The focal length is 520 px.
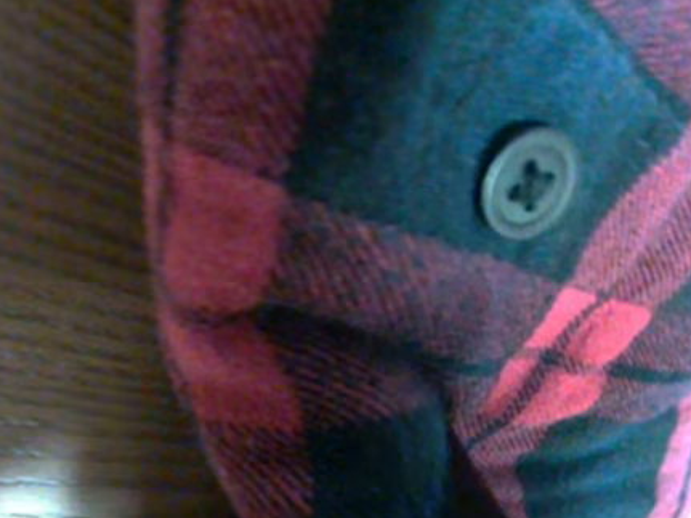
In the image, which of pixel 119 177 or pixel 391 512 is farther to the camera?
pixel 119 177

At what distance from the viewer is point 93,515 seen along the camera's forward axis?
10.2cm

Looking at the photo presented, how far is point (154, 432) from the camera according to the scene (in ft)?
0.352

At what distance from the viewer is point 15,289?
9.0 centimetres

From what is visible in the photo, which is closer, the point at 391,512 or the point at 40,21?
the point at 391,512

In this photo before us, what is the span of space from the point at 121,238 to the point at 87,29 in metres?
0.037

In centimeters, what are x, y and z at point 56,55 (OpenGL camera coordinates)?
(-5.0, 3.5, -9.0)

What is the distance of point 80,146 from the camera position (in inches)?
3.68

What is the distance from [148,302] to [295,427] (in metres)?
0.051

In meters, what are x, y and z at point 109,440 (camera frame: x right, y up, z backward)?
(-0.046, -0.036, -0.102)

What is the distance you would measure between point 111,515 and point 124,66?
0.088 m

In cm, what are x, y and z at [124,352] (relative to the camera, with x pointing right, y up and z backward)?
(-4.3, -1.8, -10.2)

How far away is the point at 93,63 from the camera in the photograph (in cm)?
9.3

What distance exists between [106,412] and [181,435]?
1.7cm

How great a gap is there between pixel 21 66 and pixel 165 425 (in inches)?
2.85

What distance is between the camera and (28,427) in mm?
93

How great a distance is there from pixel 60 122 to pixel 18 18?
1.7 centimetres

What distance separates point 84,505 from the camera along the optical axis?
10.0 centimetres

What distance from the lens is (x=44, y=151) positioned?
0.296ft

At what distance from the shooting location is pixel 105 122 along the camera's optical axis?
0.095m
